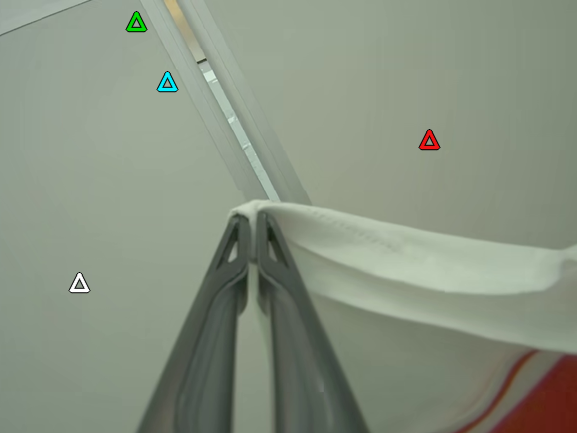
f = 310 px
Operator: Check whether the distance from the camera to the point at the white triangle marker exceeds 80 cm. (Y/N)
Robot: N
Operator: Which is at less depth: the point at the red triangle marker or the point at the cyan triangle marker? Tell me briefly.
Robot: Closer: the point at the cyan triangle marker
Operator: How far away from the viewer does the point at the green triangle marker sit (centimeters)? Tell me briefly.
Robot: The camera is 38.8 cm from the point at the green triangle marker.
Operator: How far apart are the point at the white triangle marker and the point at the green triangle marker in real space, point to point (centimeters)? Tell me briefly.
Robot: Close to 36.2 cm.
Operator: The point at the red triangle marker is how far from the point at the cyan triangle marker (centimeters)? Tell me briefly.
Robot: Around 38.5 cm.
